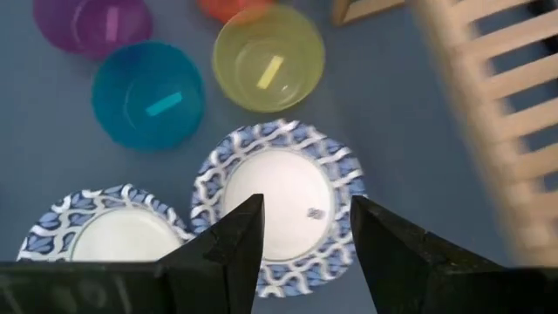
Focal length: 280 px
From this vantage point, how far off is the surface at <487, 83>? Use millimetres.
187 millimetres or so.

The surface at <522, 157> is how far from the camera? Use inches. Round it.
About 7 inches.

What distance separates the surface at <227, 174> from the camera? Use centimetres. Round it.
30 centimetres, roughly.

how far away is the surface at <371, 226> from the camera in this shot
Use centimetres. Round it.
Its depth is about 9 centimetres.

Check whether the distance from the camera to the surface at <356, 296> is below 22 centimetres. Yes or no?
No

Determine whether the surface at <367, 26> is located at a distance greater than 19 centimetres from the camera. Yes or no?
Yes

